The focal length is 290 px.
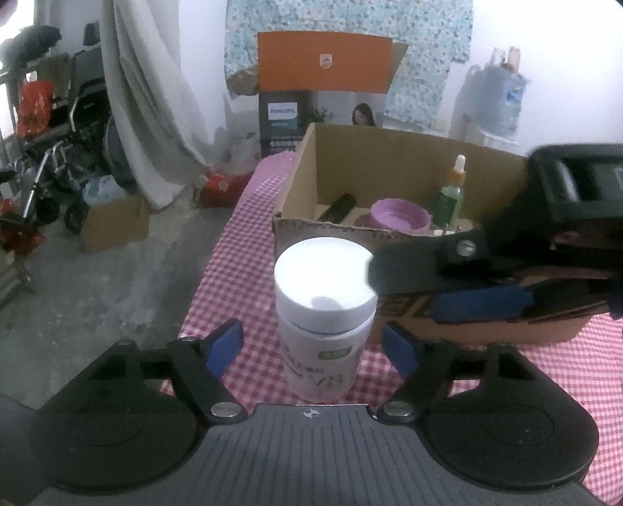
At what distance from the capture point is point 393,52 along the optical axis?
75.6cm

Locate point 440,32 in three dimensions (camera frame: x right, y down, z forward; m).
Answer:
(0.684, -1.206, 1.109)

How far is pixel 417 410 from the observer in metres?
0.06

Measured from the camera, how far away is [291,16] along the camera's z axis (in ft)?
3.69

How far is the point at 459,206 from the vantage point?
317mm

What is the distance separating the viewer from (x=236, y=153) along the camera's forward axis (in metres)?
1.33

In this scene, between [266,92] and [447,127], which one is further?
[447,127]

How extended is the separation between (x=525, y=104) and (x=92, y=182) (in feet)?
8.05

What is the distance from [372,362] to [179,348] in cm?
15.5

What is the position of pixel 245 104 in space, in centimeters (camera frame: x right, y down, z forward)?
(-37.8, -85.6, 145.0)

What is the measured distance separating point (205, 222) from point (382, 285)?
3.748 ft

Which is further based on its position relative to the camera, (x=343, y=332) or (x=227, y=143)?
(x=227, y=143)

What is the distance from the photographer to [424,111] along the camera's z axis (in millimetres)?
1423

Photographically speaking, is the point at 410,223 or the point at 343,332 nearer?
the point at 343,332

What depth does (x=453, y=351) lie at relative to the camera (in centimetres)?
8.7

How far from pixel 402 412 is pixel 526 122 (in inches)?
80.43

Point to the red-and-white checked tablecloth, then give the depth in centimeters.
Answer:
(241, 249), 30.4 centimeters

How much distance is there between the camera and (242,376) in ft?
0.64
